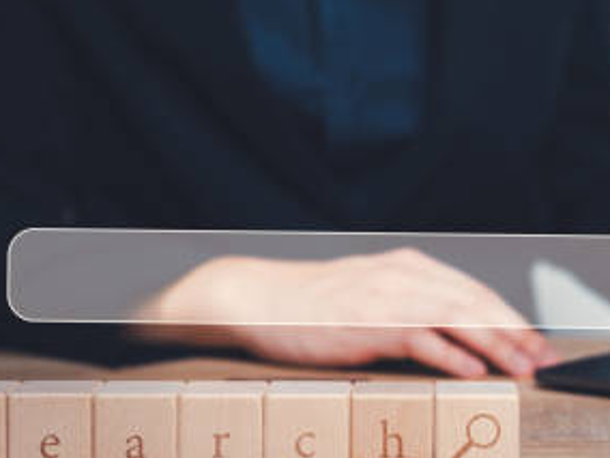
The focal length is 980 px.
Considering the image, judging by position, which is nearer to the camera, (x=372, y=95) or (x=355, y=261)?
(x=355, y=261)

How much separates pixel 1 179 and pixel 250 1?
30cm

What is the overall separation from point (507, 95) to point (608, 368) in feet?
1.48

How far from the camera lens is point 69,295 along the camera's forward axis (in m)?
0.69

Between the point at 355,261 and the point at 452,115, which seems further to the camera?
the point at 452,115

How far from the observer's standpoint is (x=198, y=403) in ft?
1.36

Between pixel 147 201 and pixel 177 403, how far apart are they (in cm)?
61

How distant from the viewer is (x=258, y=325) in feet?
2.26

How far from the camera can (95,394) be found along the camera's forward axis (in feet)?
1.38

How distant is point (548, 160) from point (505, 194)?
0.31 feet

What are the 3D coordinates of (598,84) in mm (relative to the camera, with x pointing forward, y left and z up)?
(1040, -319, 158)

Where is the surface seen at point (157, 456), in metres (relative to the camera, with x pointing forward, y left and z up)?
(0.41, 0.06, -0.09)

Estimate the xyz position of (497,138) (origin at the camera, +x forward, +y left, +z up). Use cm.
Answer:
(98, -19, 9)

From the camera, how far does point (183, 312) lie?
2.42 ft

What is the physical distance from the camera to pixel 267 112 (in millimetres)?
937

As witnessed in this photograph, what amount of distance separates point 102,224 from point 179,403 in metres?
0.63

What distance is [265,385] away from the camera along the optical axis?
1.39ft

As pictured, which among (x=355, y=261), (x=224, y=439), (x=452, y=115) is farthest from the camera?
(x=452, y=115)

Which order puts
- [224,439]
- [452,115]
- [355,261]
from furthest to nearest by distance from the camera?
[452,115]
[355,261]
[224,439]

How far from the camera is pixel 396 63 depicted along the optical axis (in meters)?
1.03

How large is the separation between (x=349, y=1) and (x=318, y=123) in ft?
0.46

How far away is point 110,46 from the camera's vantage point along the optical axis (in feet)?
3.15

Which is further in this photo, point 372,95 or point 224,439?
point 372,95
